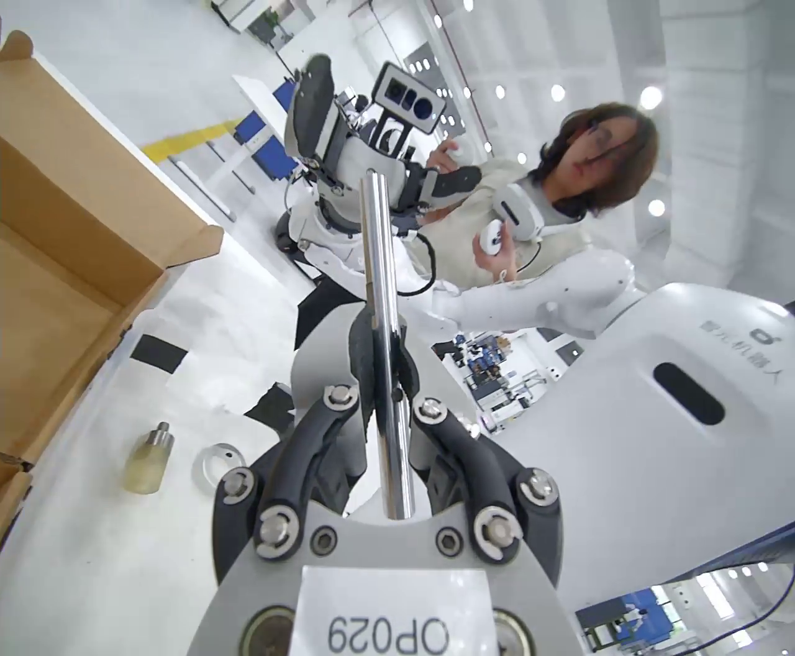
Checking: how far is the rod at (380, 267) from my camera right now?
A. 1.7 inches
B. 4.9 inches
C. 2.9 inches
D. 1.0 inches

B. 4.9 inches

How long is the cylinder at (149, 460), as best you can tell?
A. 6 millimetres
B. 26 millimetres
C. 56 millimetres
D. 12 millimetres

C. 56 millimetres

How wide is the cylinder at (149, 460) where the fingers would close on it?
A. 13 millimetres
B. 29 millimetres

B. 29 millimetres

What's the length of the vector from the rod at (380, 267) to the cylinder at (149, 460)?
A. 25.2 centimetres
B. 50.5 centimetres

A. 25.2 centimetres

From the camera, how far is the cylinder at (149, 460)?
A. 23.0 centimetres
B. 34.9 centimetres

A. 23.0 centimetres

